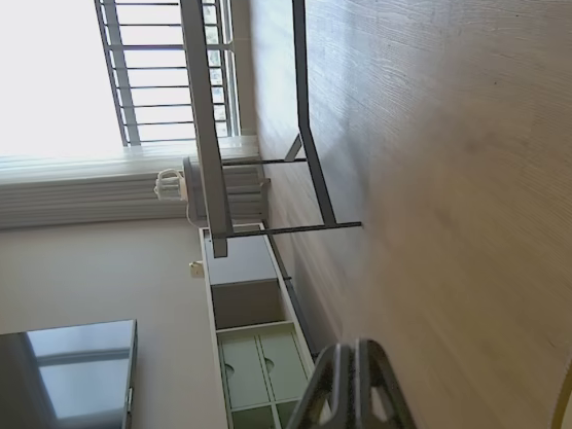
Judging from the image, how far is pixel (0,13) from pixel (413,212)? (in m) 3.04
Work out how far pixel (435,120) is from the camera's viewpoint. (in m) 1.04
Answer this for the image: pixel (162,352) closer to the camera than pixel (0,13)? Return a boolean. true
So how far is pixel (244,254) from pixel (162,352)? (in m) 0.58
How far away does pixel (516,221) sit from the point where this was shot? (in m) 0.77
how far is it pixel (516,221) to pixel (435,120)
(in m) 0.35
